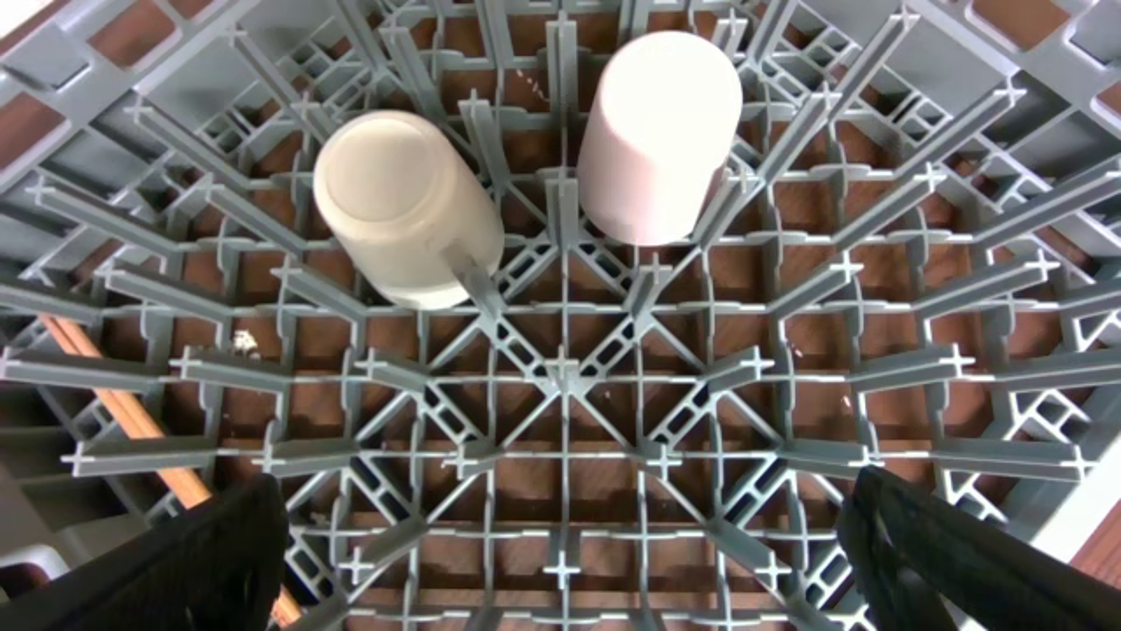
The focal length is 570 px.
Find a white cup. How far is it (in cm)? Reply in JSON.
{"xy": [403, 200], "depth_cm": 21.9}
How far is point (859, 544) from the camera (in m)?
0.092
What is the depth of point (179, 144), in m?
0.272
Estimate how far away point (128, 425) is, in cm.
29.0
